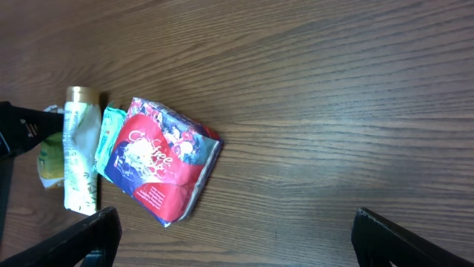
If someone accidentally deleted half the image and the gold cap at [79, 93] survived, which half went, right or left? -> right
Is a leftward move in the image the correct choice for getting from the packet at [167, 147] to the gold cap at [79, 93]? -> yes
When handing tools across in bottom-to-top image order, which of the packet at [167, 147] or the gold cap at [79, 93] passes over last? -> the gold cap
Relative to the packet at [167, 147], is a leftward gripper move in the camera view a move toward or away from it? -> toward
